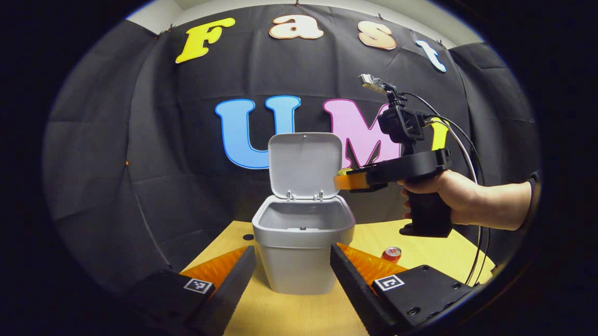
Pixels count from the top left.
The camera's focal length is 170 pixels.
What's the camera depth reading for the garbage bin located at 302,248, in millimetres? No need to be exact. 277
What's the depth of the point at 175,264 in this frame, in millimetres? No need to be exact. 592
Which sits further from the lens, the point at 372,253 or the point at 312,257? point at 372,253
